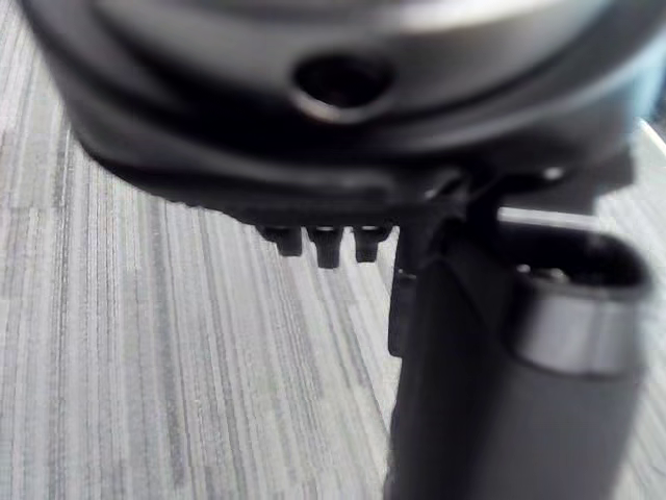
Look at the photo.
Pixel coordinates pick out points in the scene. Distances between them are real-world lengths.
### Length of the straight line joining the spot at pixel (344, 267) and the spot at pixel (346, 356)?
17.4 centimeters

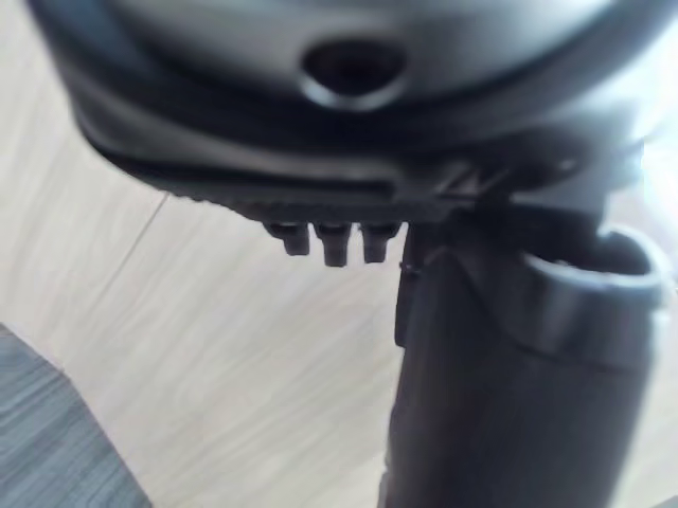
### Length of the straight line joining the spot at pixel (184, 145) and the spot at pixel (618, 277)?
10.2 centimeters

